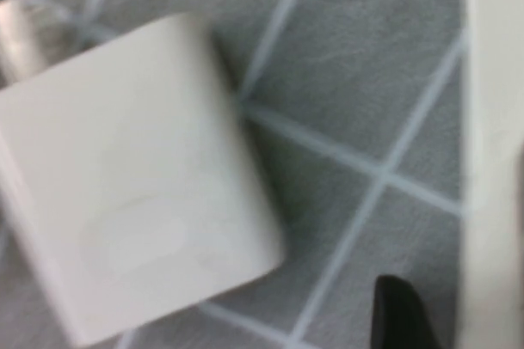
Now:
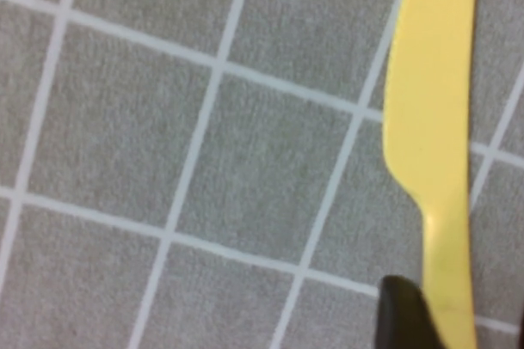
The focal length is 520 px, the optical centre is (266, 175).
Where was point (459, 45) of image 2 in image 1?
out of view
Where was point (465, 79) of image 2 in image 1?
out of view
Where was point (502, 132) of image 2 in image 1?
out of view
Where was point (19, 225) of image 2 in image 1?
out of view
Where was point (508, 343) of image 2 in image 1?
out of view
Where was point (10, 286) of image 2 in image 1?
out of view
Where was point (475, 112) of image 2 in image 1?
out of view
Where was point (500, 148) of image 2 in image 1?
out of view
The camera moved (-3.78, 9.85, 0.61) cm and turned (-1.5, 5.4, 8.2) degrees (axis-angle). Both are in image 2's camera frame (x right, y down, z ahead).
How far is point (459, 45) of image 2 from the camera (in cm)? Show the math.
Match in image 1: out of view, so can't triangulate
Depth by eye ≈ 13.4 cm
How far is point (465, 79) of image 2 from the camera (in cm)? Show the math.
Match in image 1: out of view, so can't triangulate
Depth by eye ≈ 13.6 cm
